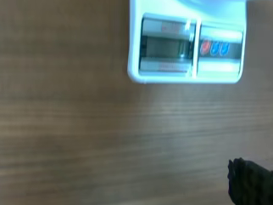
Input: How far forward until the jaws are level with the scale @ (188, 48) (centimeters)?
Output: Close to 19.7 cm.
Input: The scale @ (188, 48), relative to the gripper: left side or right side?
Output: Confirmed: right.
